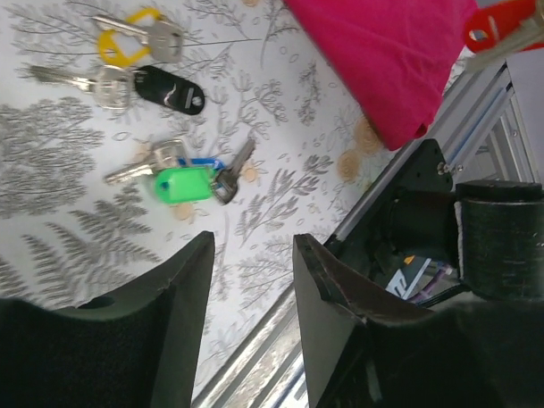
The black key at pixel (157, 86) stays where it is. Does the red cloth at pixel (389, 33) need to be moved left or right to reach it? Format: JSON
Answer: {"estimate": "left"}
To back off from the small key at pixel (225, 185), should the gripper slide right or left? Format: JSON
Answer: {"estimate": "right"}
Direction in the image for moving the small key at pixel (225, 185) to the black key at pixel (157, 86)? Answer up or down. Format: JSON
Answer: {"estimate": "up"}
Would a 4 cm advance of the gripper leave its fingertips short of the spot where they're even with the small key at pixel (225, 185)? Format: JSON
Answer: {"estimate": true}
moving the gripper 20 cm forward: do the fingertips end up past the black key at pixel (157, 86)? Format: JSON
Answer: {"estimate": true}
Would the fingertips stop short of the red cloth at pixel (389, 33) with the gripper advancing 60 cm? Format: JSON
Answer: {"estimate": false}
